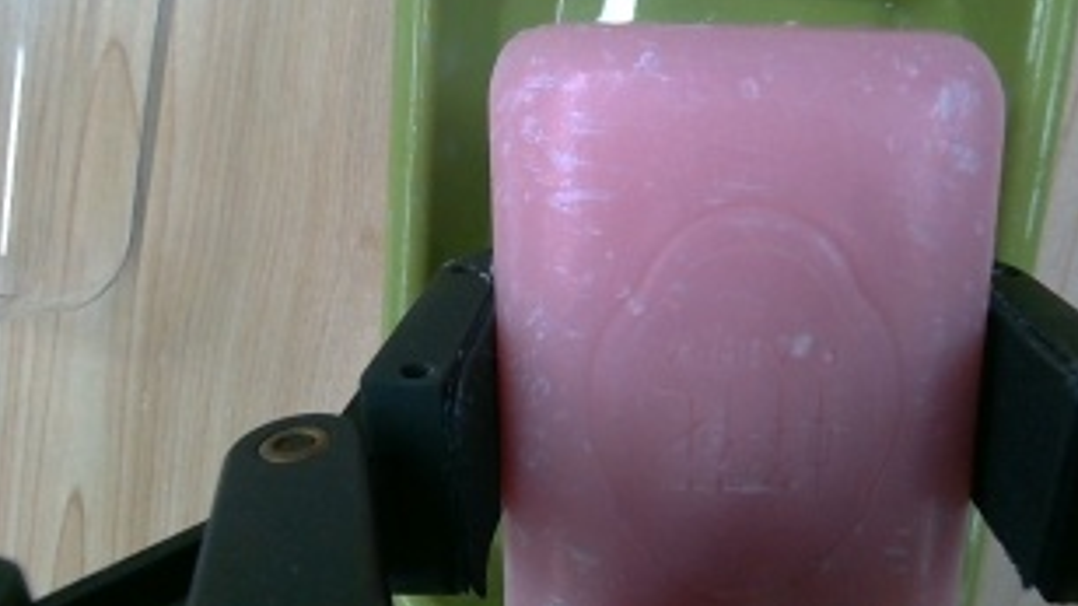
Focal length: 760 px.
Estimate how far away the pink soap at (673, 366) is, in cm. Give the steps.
Real size ≈ 4.5 cm
Opposite edges: (502, 366), (978, 366)
Apparent size = 978 − 502 = 476 px
Depth = focal length × real size ÷ apparent size = 760 × 4.5 ÷ 476 = 7.2 cm
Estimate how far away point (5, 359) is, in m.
0.167
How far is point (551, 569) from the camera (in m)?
0.077
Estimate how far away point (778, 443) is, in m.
0.071
